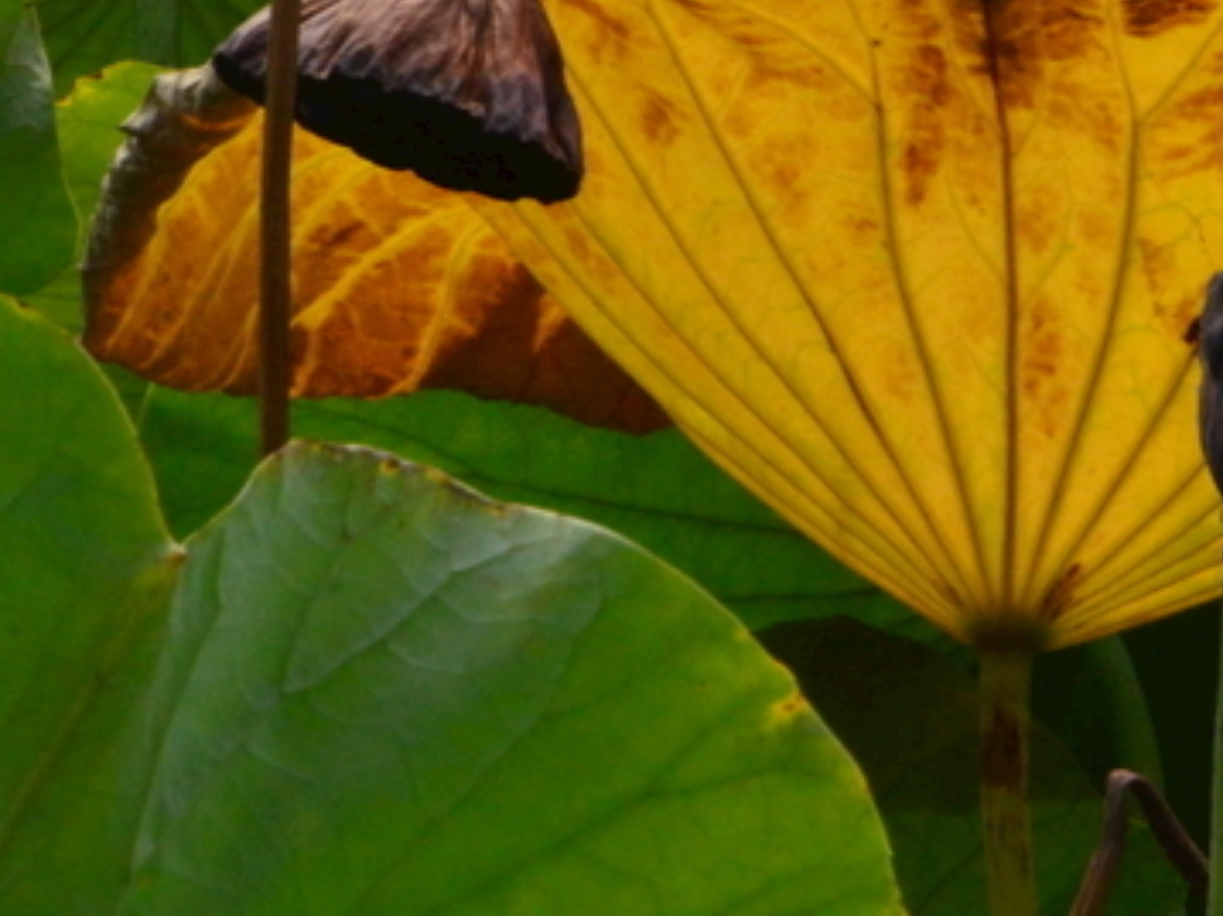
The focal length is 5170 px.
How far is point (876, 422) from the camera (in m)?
1.423
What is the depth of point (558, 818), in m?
1.144
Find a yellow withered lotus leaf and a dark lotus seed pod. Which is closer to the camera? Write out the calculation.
Yellow withered lotus leaf: pixel (1012, 217), depth ≈ 137.1 cm
Dark lotus seed pod: pixel (428, 76), depth ≈ 122.4 cm
Comparison: 122.4 < 137.1
Closer: dark lotus seed pod
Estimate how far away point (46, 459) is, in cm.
117.6
